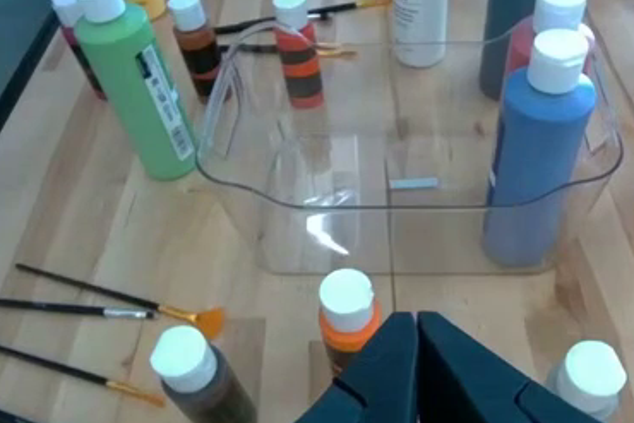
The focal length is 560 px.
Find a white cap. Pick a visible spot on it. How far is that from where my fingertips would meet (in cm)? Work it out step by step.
Where the fingertips would meet: pixel (427, 339), depth ≈ 10.9 cm
White cap: pixel (182, 358), depth ≈ 26.2 cm
Forward = object depth − fingertip depth = 26.2 − 10.9 = 15.3 cm
Right of the fingertips ≈ -10.1 cm
Down from the fingertips ≈ 3.5 cm
Total distance = √(forward² + right² + down²) = √(15.3² + (-10.1)² + 3.5²) = 18.7 cm
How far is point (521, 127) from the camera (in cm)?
29.7
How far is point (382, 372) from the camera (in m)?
0.078
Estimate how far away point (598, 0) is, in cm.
59.8
